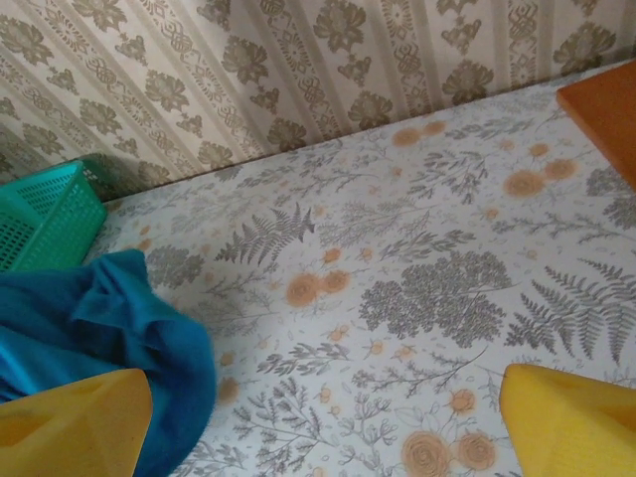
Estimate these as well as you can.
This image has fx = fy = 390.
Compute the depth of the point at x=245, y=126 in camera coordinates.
Its depth is about 62.7 cm.

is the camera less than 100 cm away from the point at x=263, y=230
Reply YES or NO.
YES

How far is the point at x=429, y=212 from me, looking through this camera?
Somewhere near 46.4 cm.

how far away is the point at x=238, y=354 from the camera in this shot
Maybe 45.0 cm.

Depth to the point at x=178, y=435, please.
Estimated at 33.5 cm.

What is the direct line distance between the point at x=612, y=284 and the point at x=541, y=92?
Looks like 28.6 cm.

